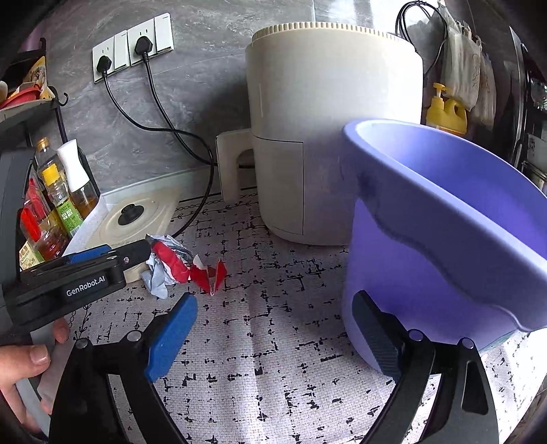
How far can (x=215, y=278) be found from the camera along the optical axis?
0.764 feet

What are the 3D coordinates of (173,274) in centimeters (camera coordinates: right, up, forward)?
(-10.1, -4.1, 19.4)

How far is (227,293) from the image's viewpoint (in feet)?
0.723

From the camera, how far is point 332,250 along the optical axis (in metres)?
0.259

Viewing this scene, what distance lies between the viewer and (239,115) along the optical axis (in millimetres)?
339

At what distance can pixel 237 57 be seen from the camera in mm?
266

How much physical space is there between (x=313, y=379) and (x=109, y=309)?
25.7cm

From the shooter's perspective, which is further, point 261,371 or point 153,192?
point 153,192

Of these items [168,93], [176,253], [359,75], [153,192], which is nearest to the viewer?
[359,75]

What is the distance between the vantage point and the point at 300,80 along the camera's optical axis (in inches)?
5.53

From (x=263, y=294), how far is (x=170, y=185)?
0.305 meters

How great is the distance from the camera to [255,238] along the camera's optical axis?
28.4cm

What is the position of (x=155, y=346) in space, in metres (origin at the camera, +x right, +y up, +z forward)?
(-0.047, -0.045, 0.066)

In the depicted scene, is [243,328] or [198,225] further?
[198,225]

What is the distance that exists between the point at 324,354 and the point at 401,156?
18.2 cm

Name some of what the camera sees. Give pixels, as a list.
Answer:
- purple bucket (427,239)

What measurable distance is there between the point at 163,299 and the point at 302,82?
267 millimetres

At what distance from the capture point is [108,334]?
0.173 m
